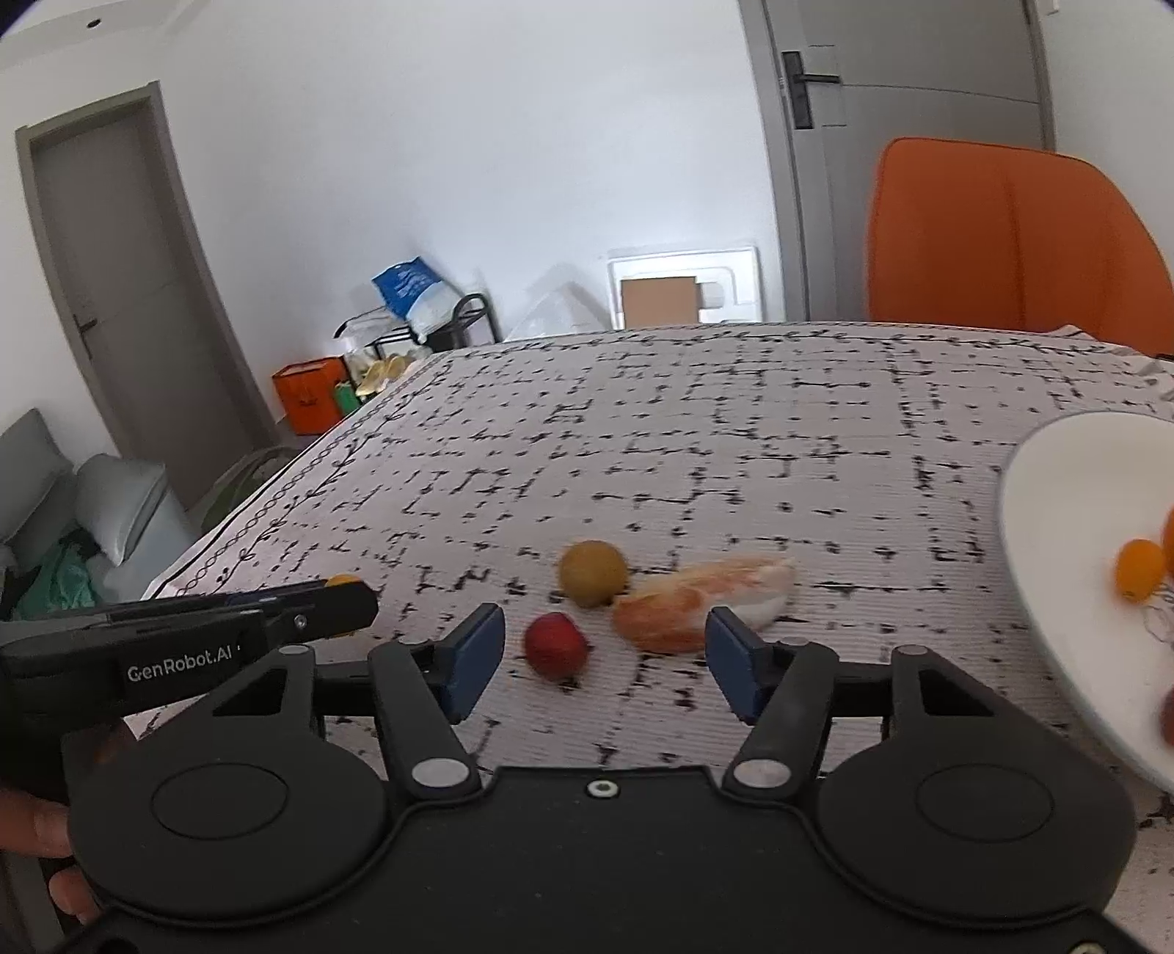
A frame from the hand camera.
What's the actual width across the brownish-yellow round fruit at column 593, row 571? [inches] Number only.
1.0
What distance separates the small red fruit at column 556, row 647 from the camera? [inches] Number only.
7.1
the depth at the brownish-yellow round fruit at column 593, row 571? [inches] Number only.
8.2
